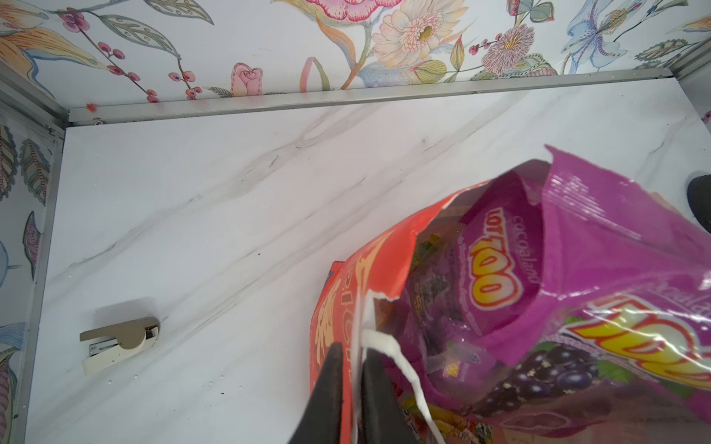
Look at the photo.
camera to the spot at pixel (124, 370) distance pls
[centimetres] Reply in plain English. The distance from the camera to the spot at pixel (124, 370) is 27.1 cm.
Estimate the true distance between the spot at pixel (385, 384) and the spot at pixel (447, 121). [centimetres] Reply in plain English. In the real scene, the spot at pixel (385, 384) and the spot at pixel (447, 121) are separated by 42.2 cm, point to point.
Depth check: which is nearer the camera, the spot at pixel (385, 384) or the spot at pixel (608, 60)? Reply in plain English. Of the two, the spot at pixel (385, 384) and the spot at pixel (608, 60), the one nearest the camera is the spot at pixel (385, 384).
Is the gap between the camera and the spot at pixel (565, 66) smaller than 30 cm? No.
